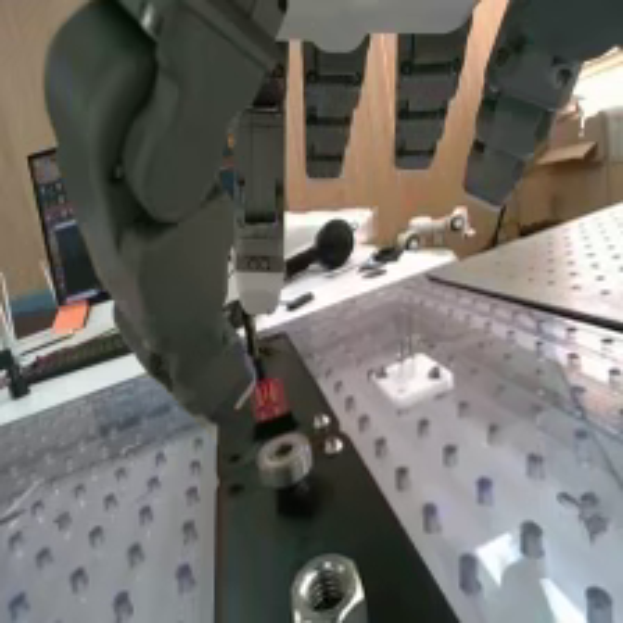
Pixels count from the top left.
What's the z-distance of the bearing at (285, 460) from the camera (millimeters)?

~159mm

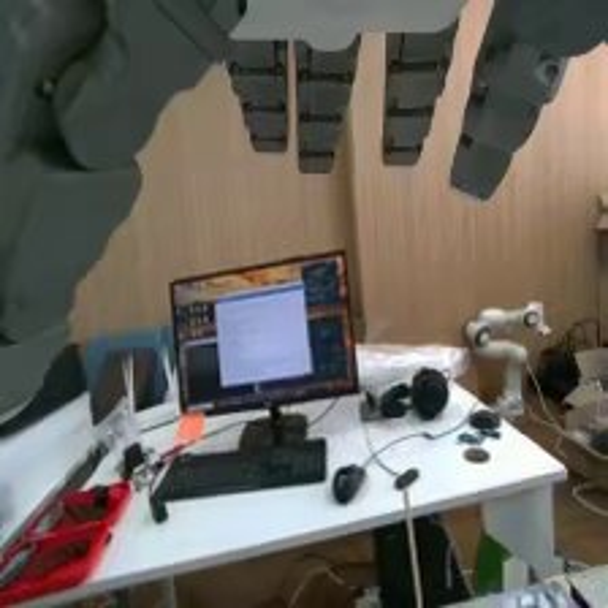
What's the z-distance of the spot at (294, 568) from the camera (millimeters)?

~1716mm

